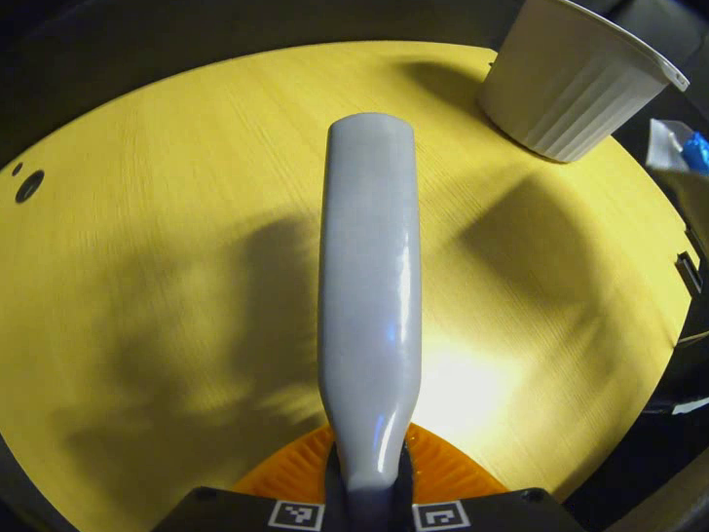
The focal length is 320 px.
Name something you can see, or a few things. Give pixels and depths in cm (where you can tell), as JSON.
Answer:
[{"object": "grey broom", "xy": [369, 286], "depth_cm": 9.2}, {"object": "yellow desktop", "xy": [158, 248]}, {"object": "white ribbed garbage bin", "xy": [577, 88]}]

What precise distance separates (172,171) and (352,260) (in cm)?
17.3

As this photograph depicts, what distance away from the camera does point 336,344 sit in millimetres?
89

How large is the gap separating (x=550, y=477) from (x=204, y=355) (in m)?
0.241

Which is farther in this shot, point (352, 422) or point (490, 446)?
point (490, 446)

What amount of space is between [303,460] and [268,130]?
8.96 inches

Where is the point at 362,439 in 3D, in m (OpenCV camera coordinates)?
(0.002, 0.059, 0.080)

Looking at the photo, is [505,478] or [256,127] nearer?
[505,478]

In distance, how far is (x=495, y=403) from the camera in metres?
0.151

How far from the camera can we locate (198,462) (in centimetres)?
12.4

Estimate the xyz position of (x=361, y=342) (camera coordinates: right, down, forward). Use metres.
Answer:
(0.002, 0.025, 0.088)

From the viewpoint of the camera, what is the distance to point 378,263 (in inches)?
3.68

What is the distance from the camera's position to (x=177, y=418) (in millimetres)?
132

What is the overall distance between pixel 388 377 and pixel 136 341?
15.1cm

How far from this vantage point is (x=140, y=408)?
0.130 meters

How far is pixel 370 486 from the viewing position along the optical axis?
2.96 inches

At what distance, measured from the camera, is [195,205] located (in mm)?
179

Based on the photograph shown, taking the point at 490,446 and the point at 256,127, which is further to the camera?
the point at 256,127
